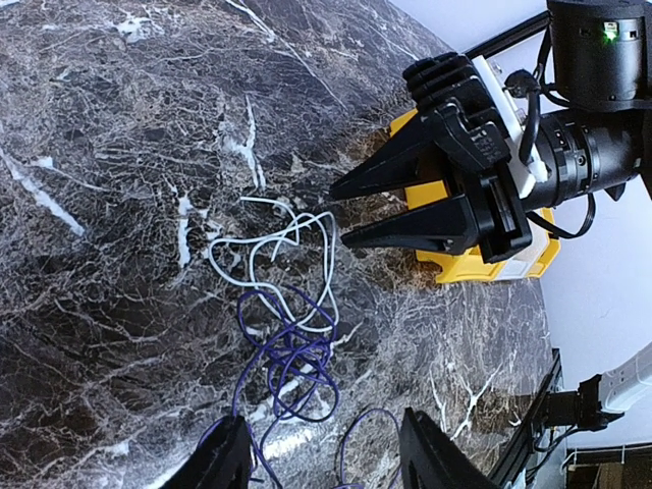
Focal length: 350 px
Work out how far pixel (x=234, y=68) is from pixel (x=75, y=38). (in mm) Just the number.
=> 114
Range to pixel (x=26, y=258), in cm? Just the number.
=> 11.8
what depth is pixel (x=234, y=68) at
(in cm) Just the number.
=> 22.3
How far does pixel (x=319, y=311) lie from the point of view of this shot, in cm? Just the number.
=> 22.1
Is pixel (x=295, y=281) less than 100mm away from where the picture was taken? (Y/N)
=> N
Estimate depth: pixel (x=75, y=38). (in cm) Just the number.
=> 14.7
